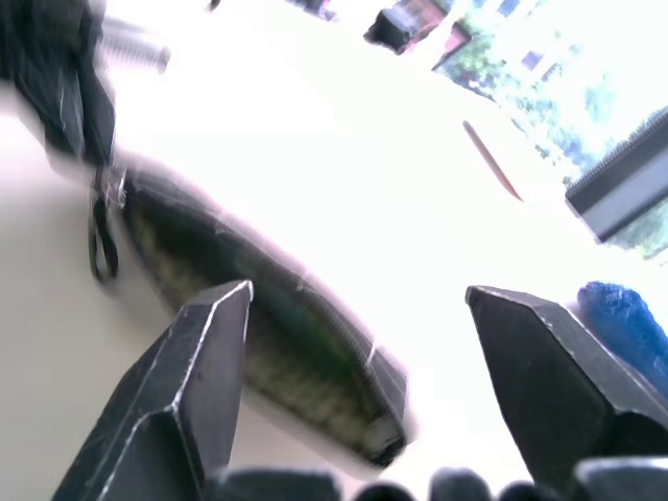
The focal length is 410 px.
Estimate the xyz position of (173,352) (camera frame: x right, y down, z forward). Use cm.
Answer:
(-2.5, 1.6, 6.6)

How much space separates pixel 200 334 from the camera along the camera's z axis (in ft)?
0.228

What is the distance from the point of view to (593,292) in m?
0.401

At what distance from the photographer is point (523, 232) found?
503 millimetres

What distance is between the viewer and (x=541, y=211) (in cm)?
57.6

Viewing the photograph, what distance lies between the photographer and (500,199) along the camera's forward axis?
54.0cm

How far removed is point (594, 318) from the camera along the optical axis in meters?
0.398

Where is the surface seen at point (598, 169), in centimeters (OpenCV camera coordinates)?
(56.8, -17.1, 86.3)

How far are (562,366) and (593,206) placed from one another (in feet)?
3.261

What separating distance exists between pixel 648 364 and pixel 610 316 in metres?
0.049

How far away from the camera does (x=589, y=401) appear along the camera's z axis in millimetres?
61

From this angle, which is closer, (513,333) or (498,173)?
(513,333)

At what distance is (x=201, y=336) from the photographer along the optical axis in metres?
0.069

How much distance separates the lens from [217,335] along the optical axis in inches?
2.96

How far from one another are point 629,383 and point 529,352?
0.053 ft

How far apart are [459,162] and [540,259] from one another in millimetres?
170

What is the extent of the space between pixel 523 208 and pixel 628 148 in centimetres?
46.8

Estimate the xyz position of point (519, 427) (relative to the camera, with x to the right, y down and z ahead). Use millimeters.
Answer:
(37, 34, 79)

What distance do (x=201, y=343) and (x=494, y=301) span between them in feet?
0.206
